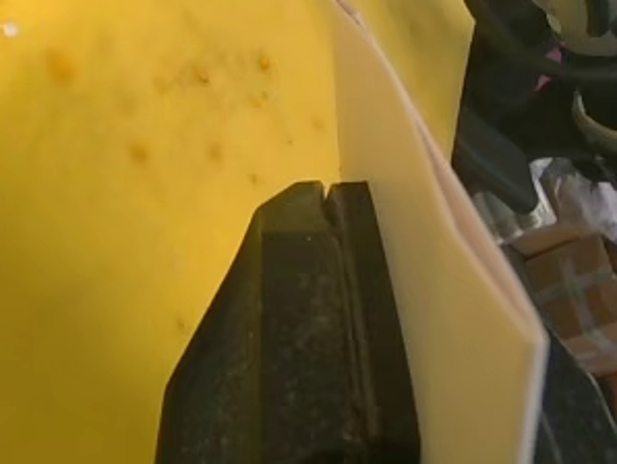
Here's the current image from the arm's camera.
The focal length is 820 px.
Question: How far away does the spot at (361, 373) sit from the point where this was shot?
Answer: 0.059 m

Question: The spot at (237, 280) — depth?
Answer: 0.067 m

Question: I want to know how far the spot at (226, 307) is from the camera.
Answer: 0.065 m

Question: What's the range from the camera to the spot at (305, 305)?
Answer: 0.062 m

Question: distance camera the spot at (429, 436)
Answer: 0.057 m

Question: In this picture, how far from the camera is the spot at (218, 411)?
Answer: 0.058 m

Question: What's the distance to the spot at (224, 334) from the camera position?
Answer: 0.063 m

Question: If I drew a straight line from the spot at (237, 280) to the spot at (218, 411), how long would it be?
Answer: 0.012 m

